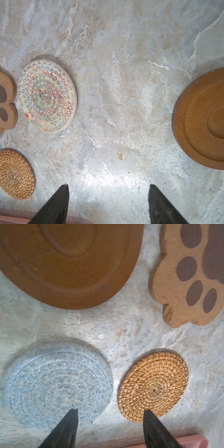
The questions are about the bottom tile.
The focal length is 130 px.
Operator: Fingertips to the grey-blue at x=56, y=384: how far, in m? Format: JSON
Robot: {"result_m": 0.068}
